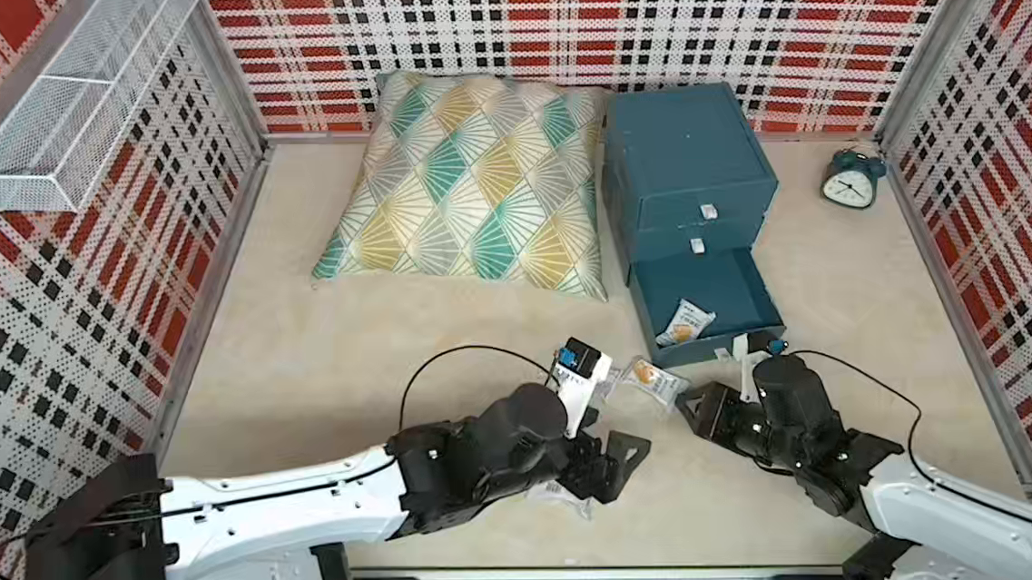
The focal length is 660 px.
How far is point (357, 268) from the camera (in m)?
0.95
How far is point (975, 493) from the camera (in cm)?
54.0
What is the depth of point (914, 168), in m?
1.21
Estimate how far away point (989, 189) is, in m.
1.00
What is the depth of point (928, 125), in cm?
116.2
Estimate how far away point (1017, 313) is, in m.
0.95
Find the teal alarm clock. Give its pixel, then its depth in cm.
(851, 178), 109.8 cm
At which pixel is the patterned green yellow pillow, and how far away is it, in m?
(468, 178), 0.962 m
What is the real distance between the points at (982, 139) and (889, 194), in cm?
17.5
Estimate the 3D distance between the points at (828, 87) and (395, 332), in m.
0.87
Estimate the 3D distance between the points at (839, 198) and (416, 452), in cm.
83.7
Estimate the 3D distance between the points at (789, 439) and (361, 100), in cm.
92.9
